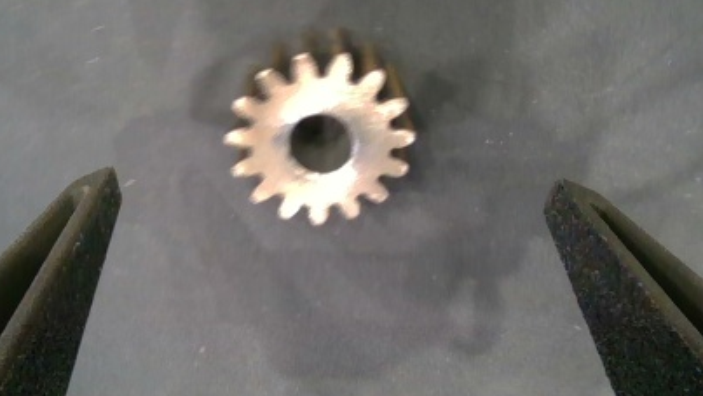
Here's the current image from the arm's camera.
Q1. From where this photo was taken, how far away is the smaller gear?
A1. Around 13.4 cm.

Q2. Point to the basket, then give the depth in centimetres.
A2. I'd need a view that shows the basket, and this one doesn't.

